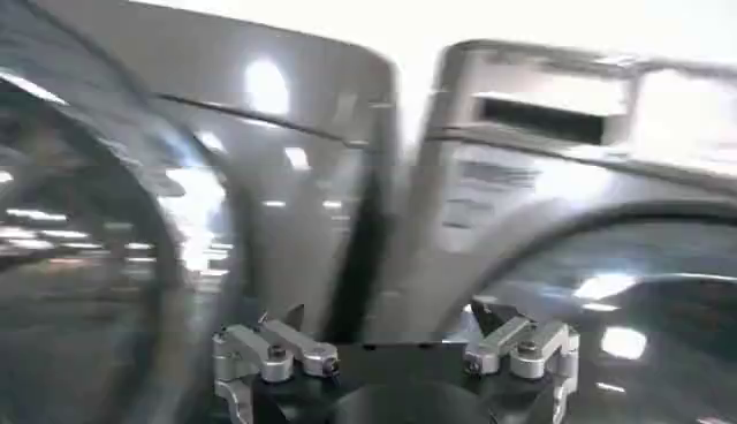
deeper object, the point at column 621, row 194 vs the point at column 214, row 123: the point at column 214, row 123
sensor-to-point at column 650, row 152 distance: 41 centimeters
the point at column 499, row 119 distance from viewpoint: 46 centimeters
